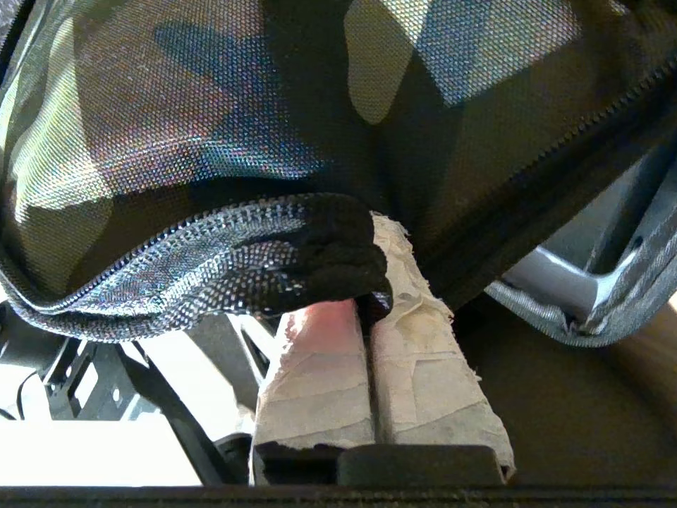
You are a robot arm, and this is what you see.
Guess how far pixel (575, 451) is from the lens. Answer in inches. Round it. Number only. 16
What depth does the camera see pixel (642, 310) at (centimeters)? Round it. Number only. 18
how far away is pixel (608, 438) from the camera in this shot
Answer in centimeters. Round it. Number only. 41
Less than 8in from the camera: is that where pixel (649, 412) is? No.
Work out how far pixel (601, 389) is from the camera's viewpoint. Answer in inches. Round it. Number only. 17
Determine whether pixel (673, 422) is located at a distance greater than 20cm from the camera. Yes.
